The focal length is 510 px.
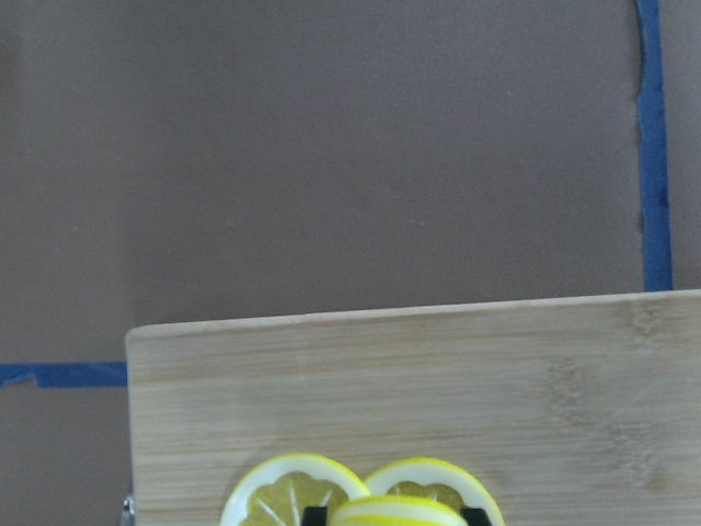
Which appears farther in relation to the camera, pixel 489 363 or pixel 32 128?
pixel 32 128

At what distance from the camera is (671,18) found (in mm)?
194

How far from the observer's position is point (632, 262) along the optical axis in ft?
0.643

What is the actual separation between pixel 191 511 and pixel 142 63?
18.1cm

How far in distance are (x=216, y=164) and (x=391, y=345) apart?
0.103m

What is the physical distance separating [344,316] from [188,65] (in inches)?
4.88

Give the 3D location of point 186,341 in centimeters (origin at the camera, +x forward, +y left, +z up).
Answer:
(19.1, 6.2, -3.0)

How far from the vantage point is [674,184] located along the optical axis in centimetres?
19.5

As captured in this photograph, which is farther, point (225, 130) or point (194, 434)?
point (225, 130)

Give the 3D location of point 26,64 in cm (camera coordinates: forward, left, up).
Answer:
(21.7, 14.0, 8.5)

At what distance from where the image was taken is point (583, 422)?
17.9cm

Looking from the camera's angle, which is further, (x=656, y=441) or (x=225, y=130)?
(x=225, y=130)

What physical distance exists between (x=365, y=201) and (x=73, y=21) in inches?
5.81

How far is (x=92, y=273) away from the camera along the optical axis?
214 millimetres

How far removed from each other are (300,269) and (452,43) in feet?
0.359

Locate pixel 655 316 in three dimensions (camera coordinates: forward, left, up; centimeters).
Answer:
(17.7, -10.6, -1.9)

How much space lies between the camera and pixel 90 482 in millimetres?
212

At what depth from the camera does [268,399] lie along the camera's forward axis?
18.8cm

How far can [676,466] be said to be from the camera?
176 mm

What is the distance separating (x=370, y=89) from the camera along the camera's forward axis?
20.6 centimetres

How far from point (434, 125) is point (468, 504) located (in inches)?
5.58
